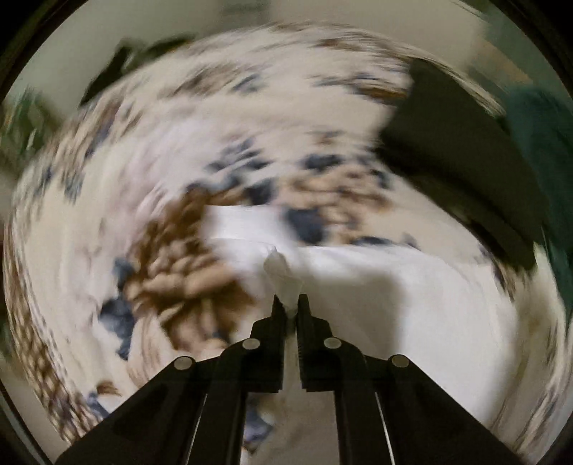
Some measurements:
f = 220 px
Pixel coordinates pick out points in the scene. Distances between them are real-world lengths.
how far the spot at column 472, row 301 from the spot at column 364, row 269
Round it.
About 11 cm.
Any floral blanket in view?
Yes.
Find the real distance, not the image one, between the spot at column 155, row 323 and the spot at column 342, row 270. Round it.
About 15 cm.
Can you see the white garment?
Yes.
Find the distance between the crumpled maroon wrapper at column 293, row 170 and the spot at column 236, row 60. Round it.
Not visible.
Locate a dark garment and estimate the distance from the camera (centimeters).
column 447, row 142, 18 cm
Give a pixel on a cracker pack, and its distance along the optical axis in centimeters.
Not in this picture.
